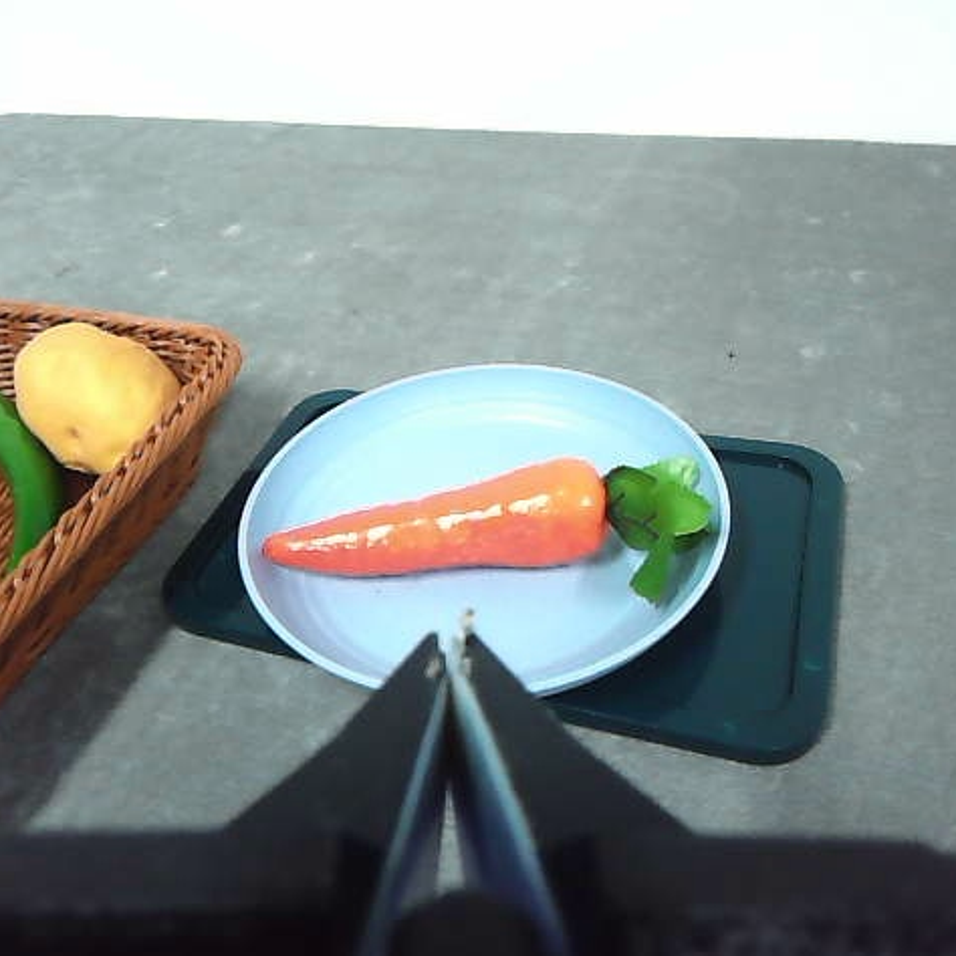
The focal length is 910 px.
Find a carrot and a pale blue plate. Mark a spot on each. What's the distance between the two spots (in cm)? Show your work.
Carrot: at (464, 521), depth ≈ 35.1 cm
Pale blue plate: at (454, 432), depth ≈ 42.7 cm
Gap in the image plane ≈ 3.9 cm
Depth gap = 42.7 − 35.1 = 7.6 cm
Total distance = √(gap in the image plane² + depth gap²) = √(3.9² + 7.6²) = 8.5 cm
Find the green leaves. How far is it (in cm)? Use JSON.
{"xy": [660, 511], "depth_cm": 32.9}
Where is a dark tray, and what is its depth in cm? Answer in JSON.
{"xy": [757, 646], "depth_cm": 33.1}
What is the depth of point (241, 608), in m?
0.371
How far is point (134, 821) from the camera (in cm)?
31.1
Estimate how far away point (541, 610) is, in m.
0.350
